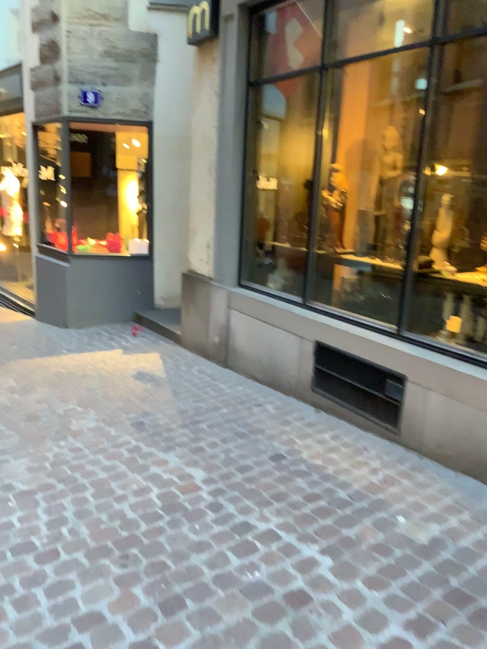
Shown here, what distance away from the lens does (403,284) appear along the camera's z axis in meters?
2.96

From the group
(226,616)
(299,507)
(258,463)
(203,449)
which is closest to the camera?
(226,616)

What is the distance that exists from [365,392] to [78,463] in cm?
161

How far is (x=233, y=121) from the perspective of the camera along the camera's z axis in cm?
404

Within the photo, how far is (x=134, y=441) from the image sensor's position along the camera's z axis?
9.92 ft

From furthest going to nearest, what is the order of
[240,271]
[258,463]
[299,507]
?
[240,271] → [258,463] → [299,507]

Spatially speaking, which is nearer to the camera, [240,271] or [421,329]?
[421,329]

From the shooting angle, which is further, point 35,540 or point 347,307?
point 347,307

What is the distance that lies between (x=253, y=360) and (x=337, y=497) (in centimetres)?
177

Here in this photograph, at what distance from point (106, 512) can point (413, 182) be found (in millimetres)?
2263

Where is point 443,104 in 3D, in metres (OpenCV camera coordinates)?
(1.58, -1.67, 4.24)

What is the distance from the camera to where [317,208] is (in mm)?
4086

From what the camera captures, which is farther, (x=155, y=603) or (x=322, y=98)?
(x=322, y=98)

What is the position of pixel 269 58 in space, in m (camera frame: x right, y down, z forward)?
(0.19, -1.88, 3.93)

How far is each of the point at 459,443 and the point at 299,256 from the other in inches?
72.1

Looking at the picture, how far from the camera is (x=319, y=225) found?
4.05 metres

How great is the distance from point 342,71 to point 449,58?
83cm

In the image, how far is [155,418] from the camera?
3.36 metres

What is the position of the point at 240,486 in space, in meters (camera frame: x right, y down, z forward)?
(-0.01, 0.78, 2.49)

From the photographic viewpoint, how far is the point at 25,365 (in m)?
4.60

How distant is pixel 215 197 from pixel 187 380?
146cm

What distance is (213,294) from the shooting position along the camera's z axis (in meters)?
4.49

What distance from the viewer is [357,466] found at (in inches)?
106
